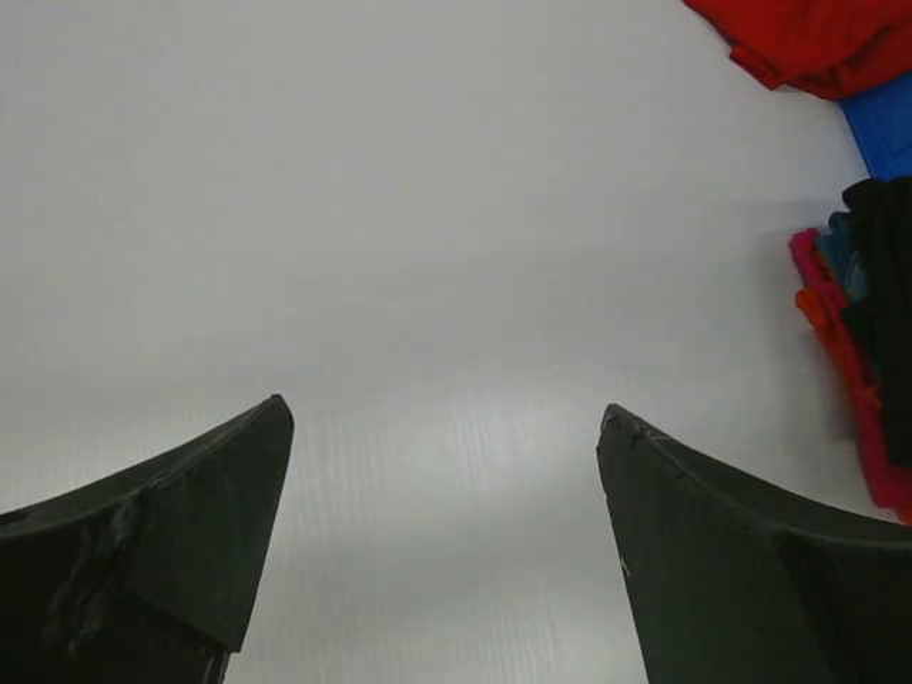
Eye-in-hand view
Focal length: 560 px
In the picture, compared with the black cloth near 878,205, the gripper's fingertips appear lower.
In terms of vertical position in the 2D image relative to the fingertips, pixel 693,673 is further down.
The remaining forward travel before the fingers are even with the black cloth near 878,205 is 24 cm.
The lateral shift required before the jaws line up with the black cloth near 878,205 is 29 cm right.
